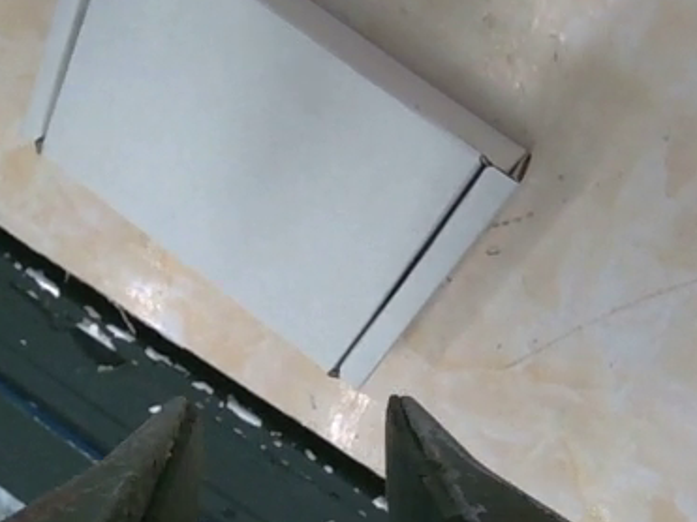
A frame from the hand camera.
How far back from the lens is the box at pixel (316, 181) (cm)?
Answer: 21.8 centimetres
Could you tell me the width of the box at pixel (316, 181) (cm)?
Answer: 8.3 centimetres
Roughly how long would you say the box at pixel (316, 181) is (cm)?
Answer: 13.2 centimetres
